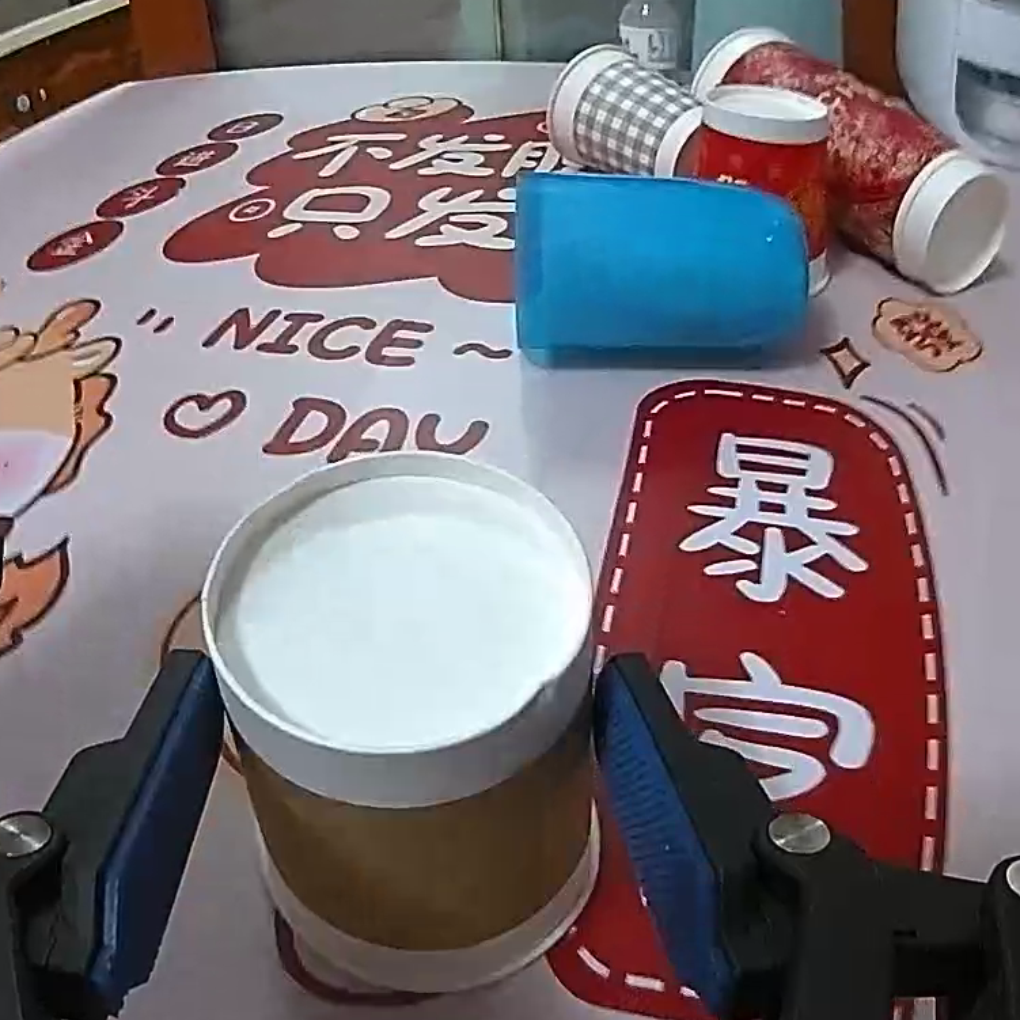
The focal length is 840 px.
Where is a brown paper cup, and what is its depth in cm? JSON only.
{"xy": [397, 618], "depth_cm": 11.0}
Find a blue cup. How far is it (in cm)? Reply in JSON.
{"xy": [630, 269], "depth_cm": 26.4}
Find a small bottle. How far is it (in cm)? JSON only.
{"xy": [645, 23], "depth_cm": 56.0}
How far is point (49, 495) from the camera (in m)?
0.27
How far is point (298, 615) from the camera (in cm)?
11.3
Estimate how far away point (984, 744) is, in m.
0.16
